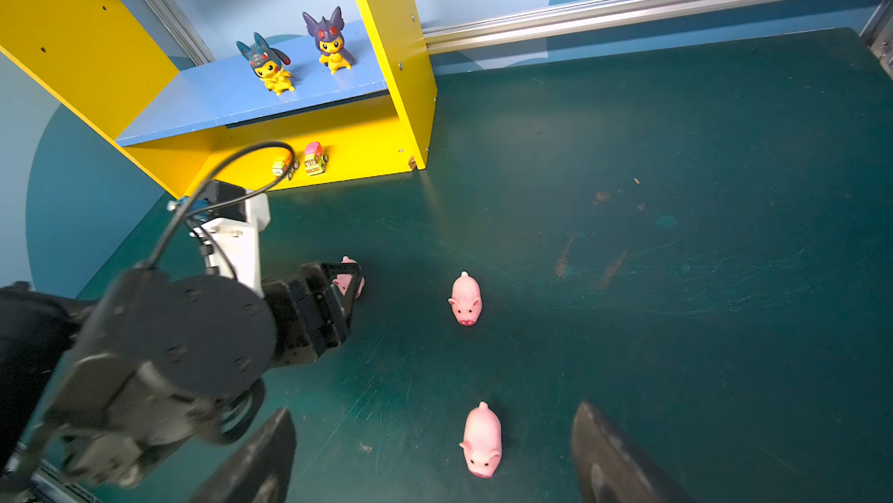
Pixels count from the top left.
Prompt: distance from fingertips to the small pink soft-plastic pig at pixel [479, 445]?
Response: About 21.3 cm

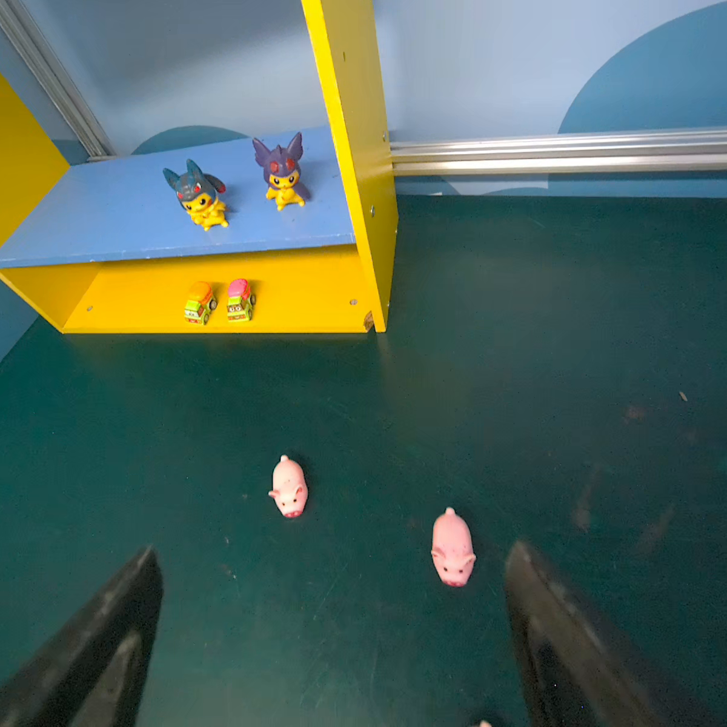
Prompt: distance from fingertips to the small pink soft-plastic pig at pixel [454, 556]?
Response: About 27.2 cm

